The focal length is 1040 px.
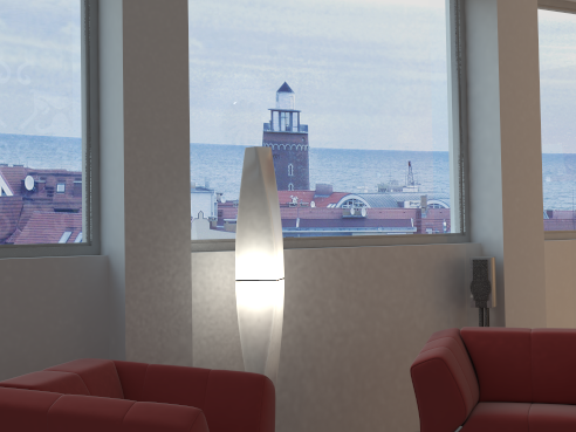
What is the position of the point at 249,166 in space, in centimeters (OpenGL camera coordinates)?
(-21, 27, -567)

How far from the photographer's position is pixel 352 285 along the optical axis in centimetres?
652

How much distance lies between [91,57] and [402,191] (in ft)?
7.75

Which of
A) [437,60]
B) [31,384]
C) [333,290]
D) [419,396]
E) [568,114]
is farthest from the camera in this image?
[568,114]

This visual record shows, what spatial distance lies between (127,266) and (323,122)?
5.90 feet

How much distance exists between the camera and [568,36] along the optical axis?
26.0 ft

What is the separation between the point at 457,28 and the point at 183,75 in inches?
96.4

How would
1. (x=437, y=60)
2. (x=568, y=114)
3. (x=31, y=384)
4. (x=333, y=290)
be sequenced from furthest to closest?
(x=568, y=114), (x=437, y=60), (x=333, y=290), (x=31, y=384)

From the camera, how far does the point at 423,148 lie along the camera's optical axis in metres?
7.06

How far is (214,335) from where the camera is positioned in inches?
234

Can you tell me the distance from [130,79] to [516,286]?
3.12 metres

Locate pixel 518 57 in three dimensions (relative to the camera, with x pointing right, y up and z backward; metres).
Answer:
(1.57, 1.08, -7.13)

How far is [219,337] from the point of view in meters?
5.95

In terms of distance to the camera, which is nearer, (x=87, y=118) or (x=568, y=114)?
(x=87, y=118)

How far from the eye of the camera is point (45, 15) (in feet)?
18.0

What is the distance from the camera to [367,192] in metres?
6.77

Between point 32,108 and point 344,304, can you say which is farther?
point 344,304

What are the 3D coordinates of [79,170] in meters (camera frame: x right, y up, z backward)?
(-1.14, 0.25, -5.60)

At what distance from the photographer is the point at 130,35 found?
5428mm

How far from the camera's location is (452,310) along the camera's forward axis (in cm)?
701

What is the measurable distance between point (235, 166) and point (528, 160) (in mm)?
2189

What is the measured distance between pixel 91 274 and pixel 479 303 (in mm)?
2672
